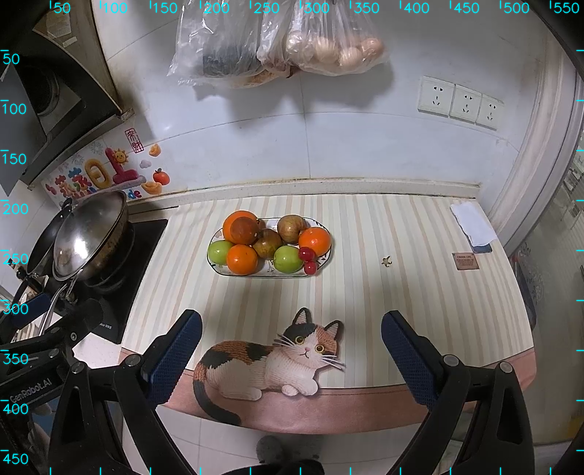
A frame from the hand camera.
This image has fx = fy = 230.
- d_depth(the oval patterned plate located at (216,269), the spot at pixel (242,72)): 16 centimetres
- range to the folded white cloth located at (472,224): 47 centimetres
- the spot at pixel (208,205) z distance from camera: 65 centimetres
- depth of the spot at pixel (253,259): 44 centimetres
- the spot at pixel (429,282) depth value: 41 centimetres
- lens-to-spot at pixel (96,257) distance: 38 centimetres
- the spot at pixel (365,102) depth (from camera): 41 centimetres
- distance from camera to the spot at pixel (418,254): 46 centimetres
